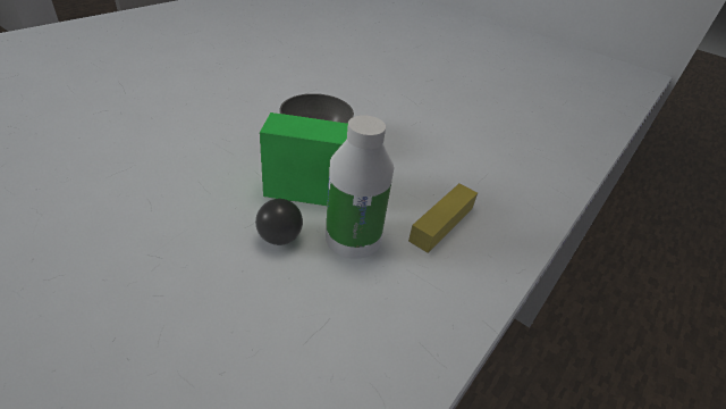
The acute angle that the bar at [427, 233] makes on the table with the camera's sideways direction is 51°.
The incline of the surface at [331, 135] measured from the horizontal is 1°.
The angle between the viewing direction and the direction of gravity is 50°.
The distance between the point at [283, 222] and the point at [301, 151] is 7.5 cm.
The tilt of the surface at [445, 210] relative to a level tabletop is 0°.
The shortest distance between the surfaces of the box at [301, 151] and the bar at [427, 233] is 6.4 cm.
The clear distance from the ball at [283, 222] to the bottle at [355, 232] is 2.2 cm.
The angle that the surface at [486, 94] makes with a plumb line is 90°.
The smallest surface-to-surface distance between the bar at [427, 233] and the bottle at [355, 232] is 2.7 cm.
